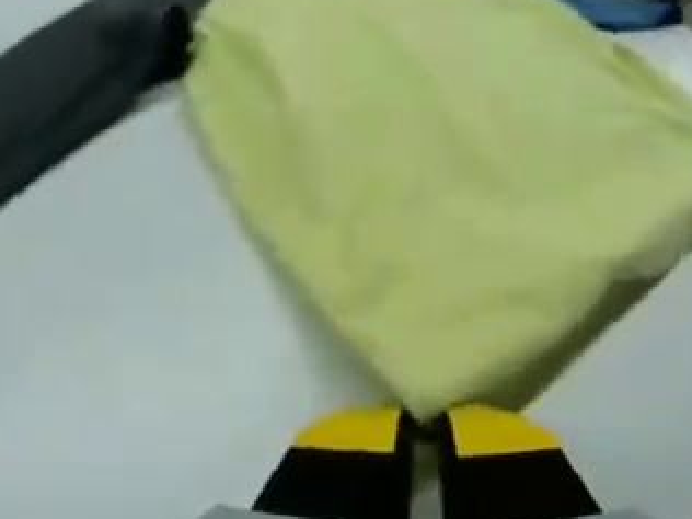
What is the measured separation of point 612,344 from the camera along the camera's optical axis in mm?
152

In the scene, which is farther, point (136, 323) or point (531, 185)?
point (531, 185)

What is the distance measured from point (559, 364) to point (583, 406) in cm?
1.7

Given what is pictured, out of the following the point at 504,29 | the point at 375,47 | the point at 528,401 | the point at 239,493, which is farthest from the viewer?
the point at 504,29

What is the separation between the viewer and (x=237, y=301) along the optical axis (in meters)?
0.146

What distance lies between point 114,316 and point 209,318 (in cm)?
3.2

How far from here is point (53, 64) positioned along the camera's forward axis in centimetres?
20.4

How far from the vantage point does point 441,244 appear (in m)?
0.157

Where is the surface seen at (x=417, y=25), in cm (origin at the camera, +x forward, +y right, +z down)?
(26.8, 4.2, -14.9)

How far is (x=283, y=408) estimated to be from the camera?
0.128 meters

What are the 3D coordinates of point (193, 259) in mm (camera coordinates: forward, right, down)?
(153, -52, 1)

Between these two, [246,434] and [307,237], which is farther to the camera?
[307,237]

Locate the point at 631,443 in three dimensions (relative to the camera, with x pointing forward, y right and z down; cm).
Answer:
(12.8, 9.3, 6.7)

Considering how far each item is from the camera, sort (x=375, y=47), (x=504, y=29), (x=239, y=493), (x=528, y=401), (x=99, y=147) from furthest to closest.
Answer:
(x=504, y=29) → (x=375, y=47) → (x=99, y=147) → (x=528, y=401) → (x=239, y=493)

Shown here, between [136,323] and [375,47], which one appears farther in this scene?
[375,47]

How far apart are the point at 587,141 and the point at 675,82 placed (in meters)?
0.205

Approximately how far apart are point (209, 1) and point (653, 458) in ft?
1.088

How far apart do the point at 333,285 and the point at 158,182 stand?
0.082 m

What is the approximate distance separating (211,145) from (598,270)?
163mm

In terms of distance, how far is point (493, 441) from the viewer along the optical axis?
0.297 feet

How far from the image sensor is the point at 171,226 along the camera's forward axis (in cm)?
15.9

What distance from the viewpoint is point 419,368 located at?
127mm

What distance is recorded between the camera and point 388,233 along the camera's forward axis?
16.0 centimetres
